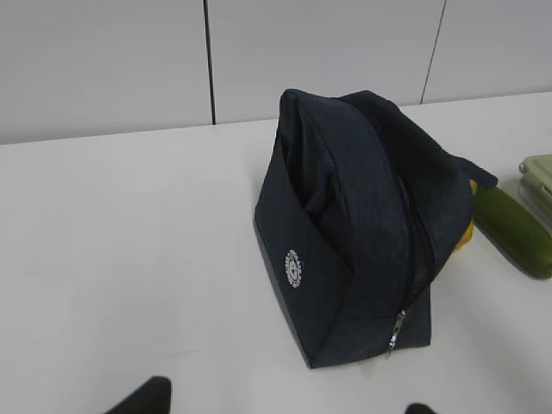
<question>Can you see the lunch bag?</question>
<answer>yes</answer>
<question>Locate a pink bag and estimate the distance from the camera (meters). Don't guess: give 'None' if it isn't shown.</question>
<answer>None</answer>
